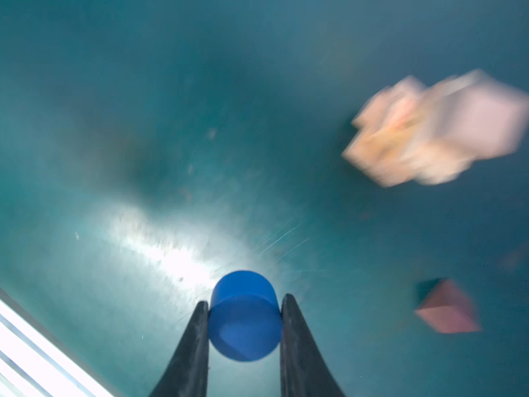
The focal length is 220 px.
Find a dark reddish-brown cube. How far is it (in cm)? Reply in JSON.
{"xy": [447, 308], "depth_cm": 19.5}
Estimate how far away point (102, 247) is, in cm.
23.5
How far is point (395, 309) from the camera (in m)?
0.214
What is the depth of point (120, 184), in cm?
23.4
